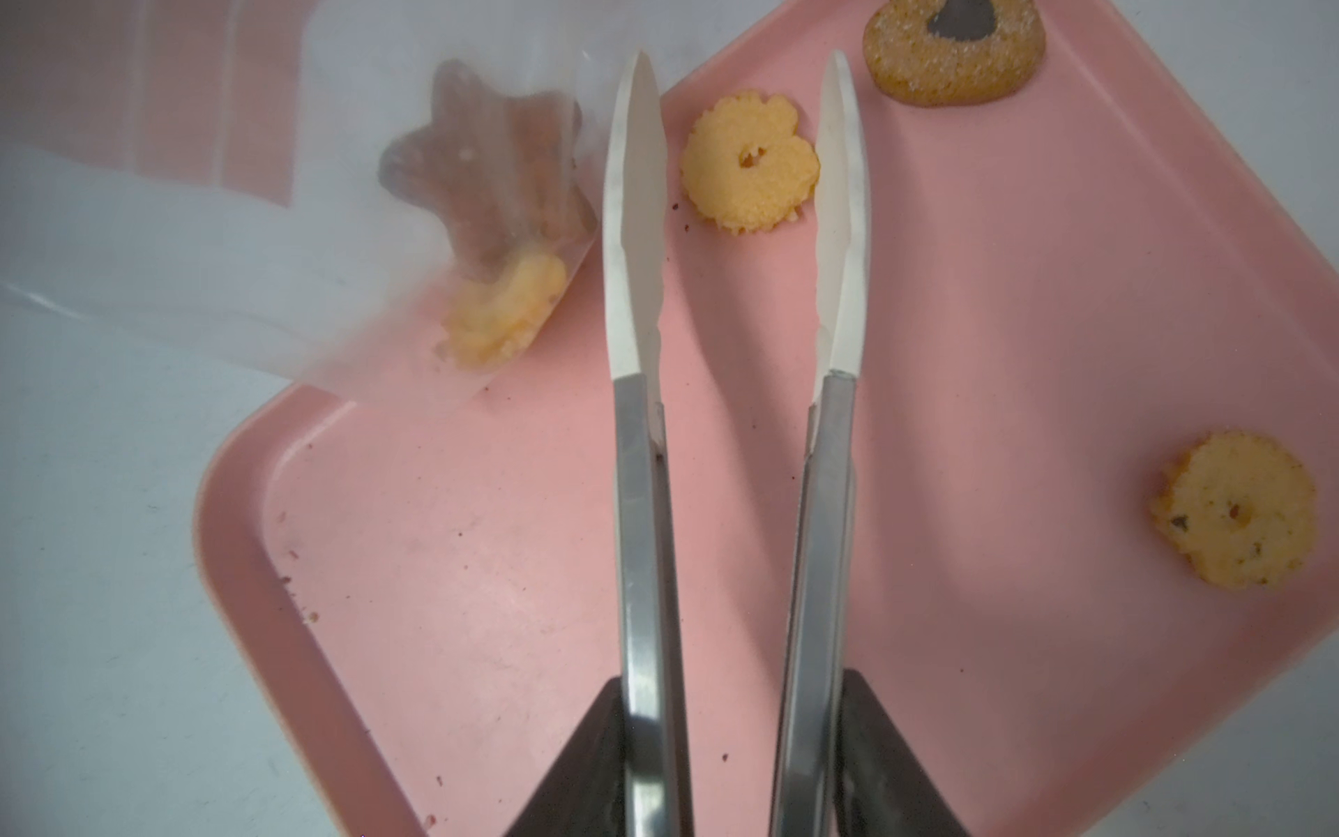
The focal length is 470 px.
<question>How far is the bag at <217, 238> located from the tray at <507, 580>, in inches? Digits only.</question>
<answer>6</answer>
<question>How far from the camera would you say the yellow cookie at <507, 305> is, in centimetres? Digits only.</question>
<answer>14</answer>
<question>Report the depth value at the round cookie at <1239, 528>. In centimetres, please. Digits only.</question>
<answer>13</answer>
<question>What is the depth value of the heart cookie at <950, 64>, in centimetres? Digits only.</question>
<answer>15</answer>
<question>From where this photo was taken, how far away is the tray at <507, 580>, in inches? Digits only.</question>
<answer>6</answer>
